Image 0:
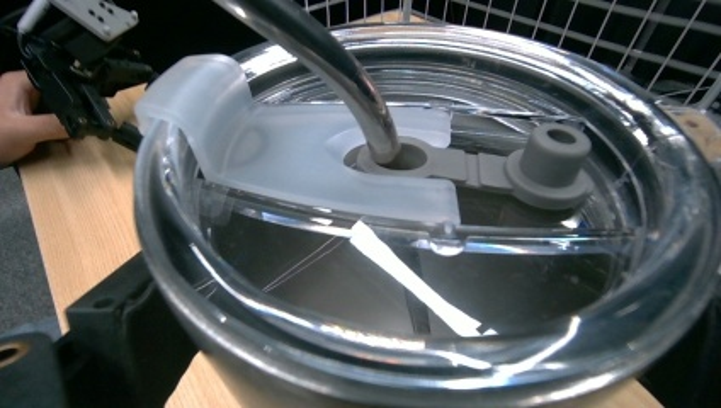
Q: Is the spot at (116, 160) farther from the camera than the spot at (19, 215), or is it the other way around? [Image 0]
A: The spot at (19, 215), it's more distant.
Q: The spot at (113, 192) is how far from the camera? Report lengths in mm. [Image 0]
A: About 345 mm from the camera.
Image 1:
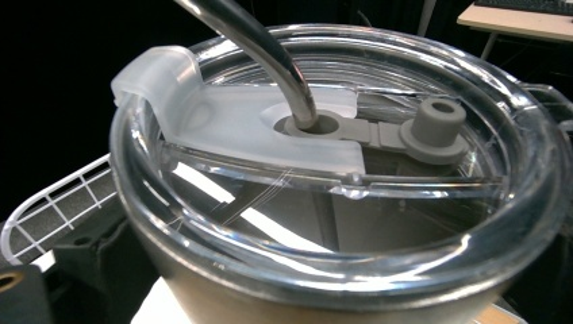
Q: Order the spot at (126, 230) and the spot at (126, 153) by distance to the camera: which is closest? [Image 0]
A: Looks like the spot at (126, 230).
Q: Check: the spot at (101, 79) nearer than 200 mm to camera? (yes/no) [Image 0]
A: no
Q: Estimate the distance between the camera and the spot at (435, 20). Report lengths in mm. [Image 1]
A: Close to 1654 mm.
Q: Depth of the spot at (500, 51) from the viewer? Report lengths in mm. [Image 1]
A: Roughly 1583 mm from the viewpoint.
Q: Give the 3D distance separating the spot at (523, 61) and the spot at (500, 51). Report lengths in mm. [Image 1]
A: I get 123 mm.
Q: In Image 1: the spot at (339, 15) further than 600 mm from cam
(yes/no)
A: yes
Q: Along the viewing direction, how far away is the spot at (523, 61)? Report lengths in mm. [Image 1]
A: I'd say 1558 mm.
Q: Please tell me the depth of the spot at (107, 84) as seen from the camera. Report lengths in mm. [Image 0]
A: Depth: 369 mm.
